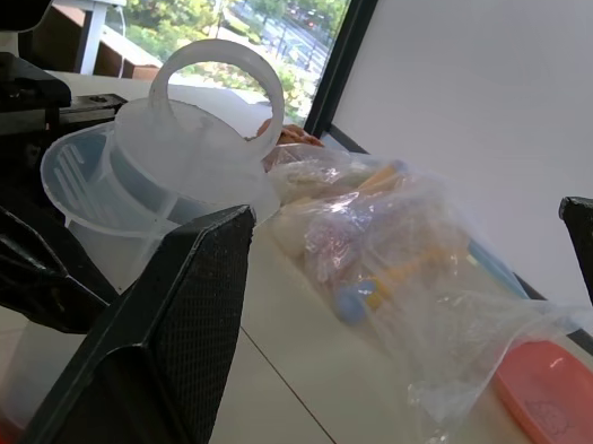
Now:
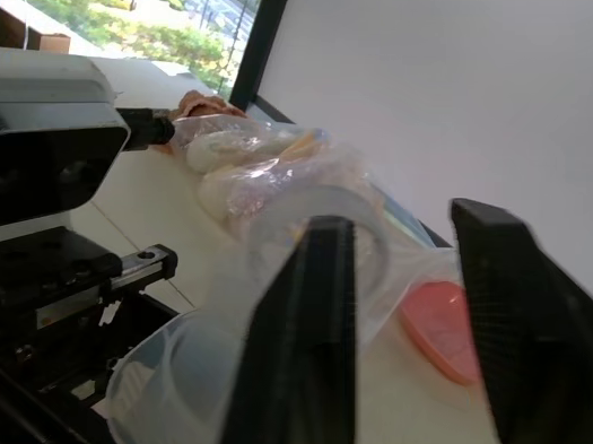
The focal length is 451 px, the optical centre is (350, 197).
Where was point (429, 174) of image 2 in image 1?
[519, 213]
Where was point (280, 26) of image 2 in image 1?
[359, 56]
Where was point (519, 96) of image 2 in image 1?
out of view
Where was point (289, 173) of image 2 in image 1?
[371, 209]
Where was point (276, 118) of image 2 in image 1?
[350, 148]
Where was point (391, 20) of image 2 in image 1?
[478, 48]
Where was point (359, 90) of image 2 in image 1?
[441, 121]
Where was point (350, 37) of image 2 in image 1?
[433, 66]
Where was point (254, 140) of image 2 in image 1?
[333, 172]
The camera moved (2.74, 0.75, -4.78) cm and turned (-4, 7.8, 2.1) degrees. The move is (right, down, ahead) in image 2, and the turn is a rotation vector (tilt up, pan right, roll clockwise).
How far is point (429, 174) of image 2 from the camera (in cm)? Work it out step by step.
Same point in image 1: (519, 213)
Lens distortion: small
Without the rotation = (519, 213) rotated by (4, -7.8, -2.1) degrees = (452, 177)
Parallax in x = 452 - 429 = 23 px
Pixels from centre = 452 - 350 = 102 px
Depth = (focal length * move right - pixels from centre * move ahead) / parallax = (451 * 2.74 - 102 * (-4.78)) / 23 = (1235.74 - (-487.56)) / 23 = 1723.3 / 23 = 74.9 cm
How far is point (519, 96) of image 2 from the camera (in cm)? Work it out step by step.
Same point in image 1: out of view, so can't triangulate
Estimated depth ~ 67.2 cm
